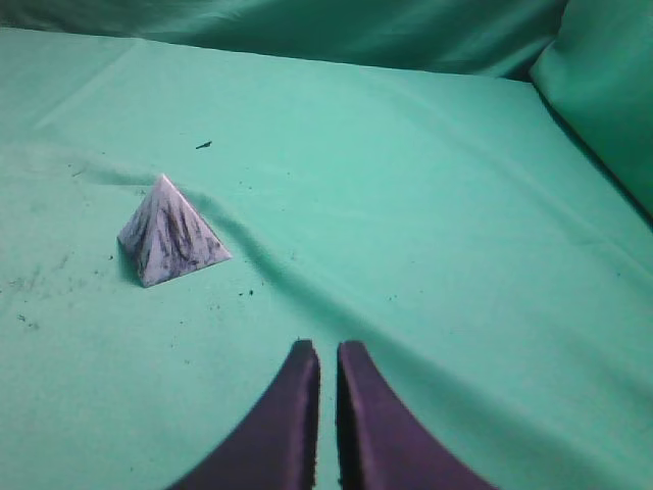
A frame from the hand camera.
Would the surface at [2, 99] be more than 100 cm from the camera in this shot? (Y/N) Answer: N
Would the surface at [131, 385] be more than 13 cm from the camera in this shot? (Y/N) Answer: Y
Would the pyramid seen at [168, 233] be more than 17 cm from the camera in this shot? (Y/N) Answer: Y
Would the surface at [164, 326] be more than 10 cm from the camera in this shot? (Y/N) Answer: Y
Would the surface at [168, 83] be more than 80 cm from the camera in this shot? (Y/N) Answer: N
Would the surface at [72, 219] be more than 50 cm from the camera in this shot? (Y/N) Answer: N
